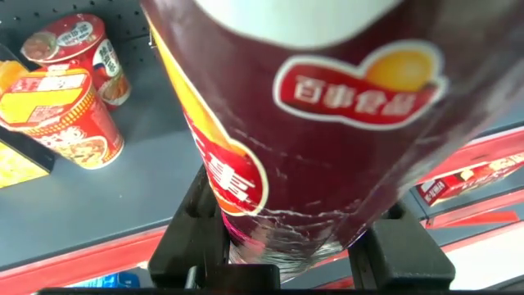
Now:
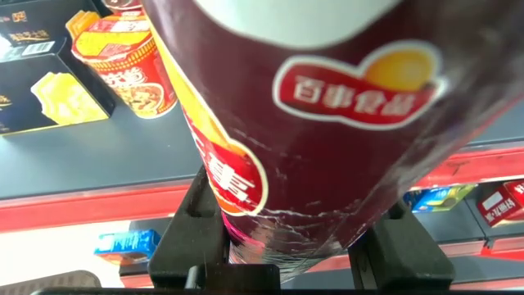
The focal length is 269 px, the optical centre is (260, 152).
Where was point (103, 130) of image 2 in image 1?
[44, 188]
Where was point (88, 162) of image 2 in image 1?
[32, 228]
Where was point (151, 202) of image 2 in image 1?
[110, 259]
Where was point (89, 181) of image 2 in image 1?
[37, 249]
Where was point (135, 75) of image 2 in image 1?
[73, 134]
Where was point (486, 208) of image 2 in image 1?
[424, 190]
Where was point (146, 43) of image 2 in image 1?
[81, 101]
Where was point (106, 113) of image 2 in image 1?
[45, 170]
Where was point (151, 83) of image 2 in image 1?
[91, 138]
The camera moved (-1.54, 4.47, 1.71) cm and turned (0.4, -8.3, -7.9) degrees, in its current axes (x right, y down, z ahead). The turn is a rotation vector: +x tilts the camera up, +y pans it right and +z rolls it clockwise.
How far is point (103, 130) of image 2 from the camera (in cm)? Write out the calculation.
Same point in image 1: (44, 188)
Lens distortion: small
Without the rotation = (44, 188) rotated by (-0.4, 8.3, 7.9) degrees = (99, 162)
Shift in y = 162 − 130 = 32 px
Pixels from centre = 162 − 152 = 10 px
Depth = (focal length × move down − pixels from centre × move ahead) ÷ shift = (269 × 4.47 − 10 × 1.71) ÷ 32 = (1202.43 − 17.1) ÷ 32 = 1185.33 ÷ 32 = 37.0 cm
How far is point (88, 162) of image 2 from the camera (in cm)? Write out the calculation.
Same point in image 1: (32, 228)
Lens distortion: small
Without the rotation = (32, 228) rotated by (-0.4, 8.3, 7.9) degrees = (84, 196)
Shift in y = 196 − 162 = 34 px
Pixels from centre = 196 − 152 = 44 px
Depth = (focal length × move down − pixels from centre × move ahead) ÷ shift = (269 × 4.47 − 44 × 1.71) ÷ 34 = (1202.43 − 75.24) ÷ 34 = 1127.19 ÷ 34 = 33.2 cm
